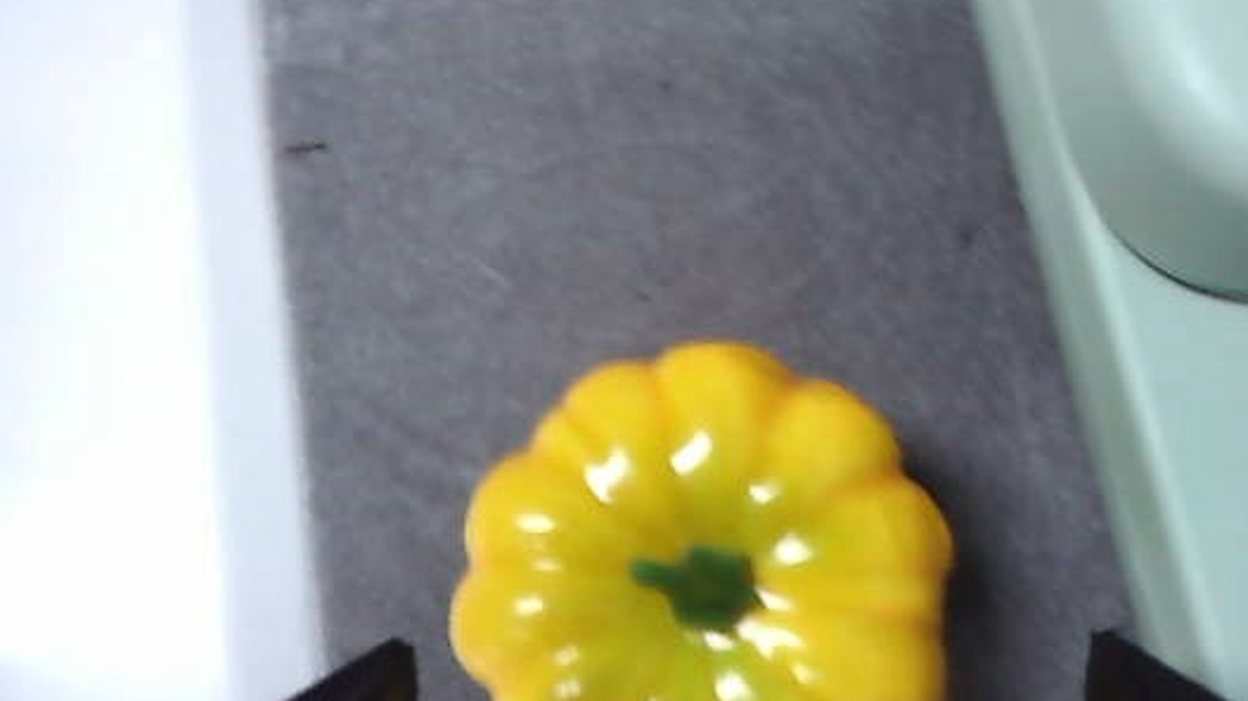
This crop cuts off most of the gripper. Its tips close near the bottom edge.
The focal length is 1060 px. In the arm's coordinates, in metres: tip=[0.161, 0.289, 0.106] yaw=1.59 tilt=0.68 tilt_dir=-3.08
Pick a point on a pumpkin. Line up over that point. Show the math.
Pumpkin: at (702, 597)
Where the gripper would land: (763, 689)
Gap right in the picture ≈ -0.009 m
Gap up in the picture ≈ 0.012 m
Picture right, in the arm's axes = (cos(yaw), sin(yaw)) = (cos(1.59), sin(1.59)) = (-0.019, 1.000)
Picture up, in the arm's axes = (-sin(yaw), cos(yaw)) = (-1.000, -0.019)
Move = gap right × picture right + gap up × picture up = -0.009 × (-0.019, 1.000) + 0.012 × (-1.000, -0.019) = (-0.012, -0.009) m
Goal = tip + move = (0.161, 0.289) + (-0.012, -0.009) = (0.149, 0.280) m
Length of the move = √((-0.012)² + (-0.009)²) = 0.015 m
Lined up to begin with (within 0.02 m)? 0.015 < 0.02, so yes
